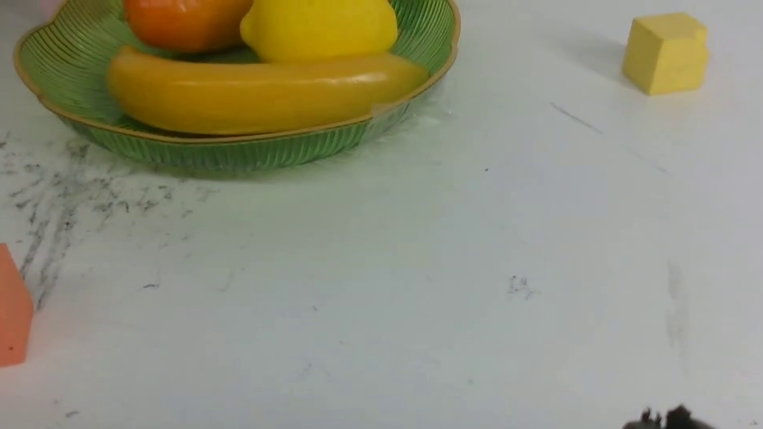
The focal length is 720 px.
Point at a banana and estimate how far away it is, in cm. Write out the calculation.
Location: (182, 96)
Edge pixels: (109, 89), (402, 97)
Size in pixels = √((402 - 109)² + (97 - 89)²) = 293 px
Physical size ≈ 15.7 cm
Depth = focal length · physical size / size in pixels = 720 · 15.7 / 293 = 38.6 cm
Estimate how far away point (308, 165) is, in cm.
38.4
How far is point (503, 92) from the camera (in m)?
0.435
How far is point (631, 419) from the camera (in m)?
0.260
